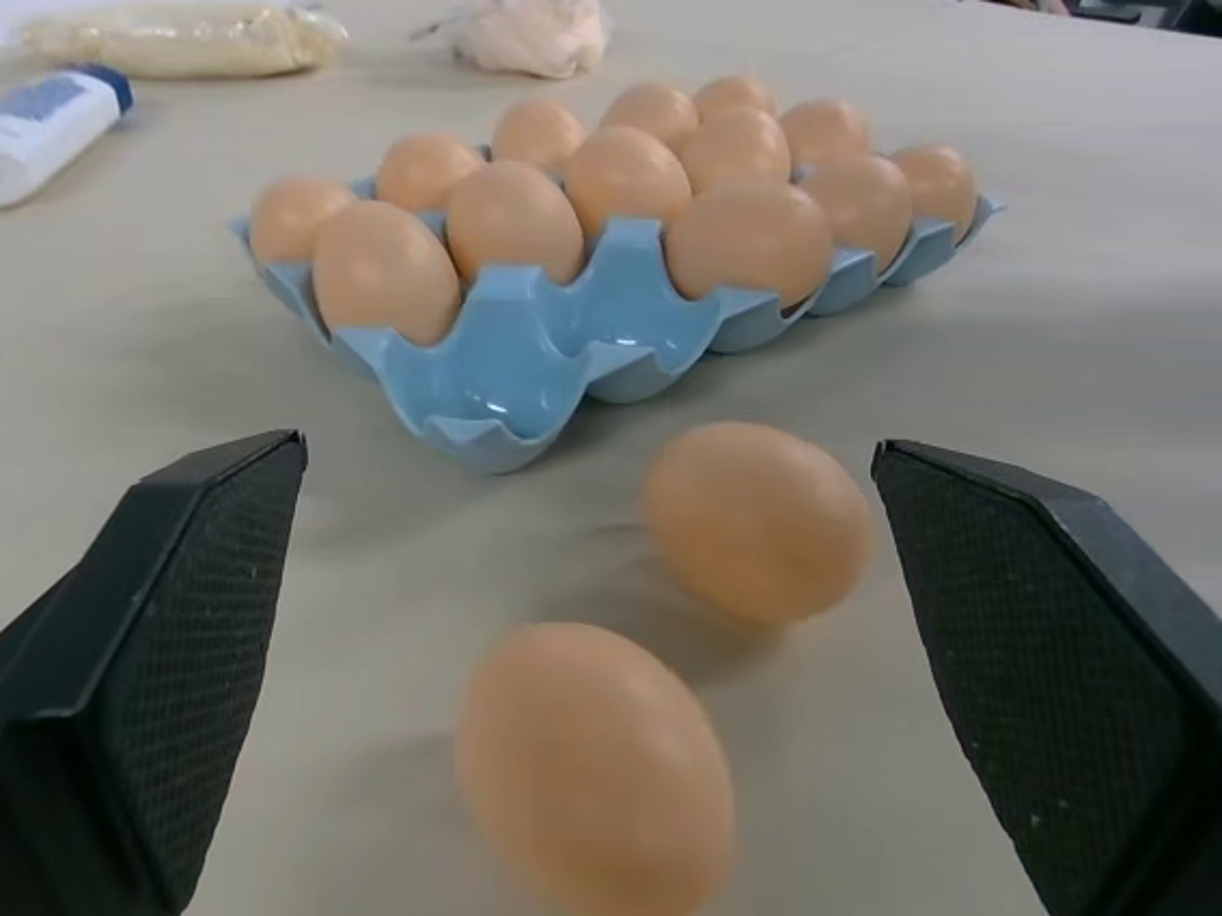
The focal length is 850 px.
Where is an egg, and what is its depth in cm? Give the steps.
Location: (591, 768)
Endpoints: (479, 666), (721, 886)
Apparent span = sqrt((721 - 479)**2 + (886 - 666)**2) = 327 px
True span ~ 4.9 cm
Depth = focal length * true span / apparent span = 850 * 4.9 / 327 = 12.7 cm
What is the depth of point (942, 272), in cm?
32.1
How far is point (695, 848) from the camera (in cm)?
11.9
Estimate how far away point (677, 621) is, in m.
0.182
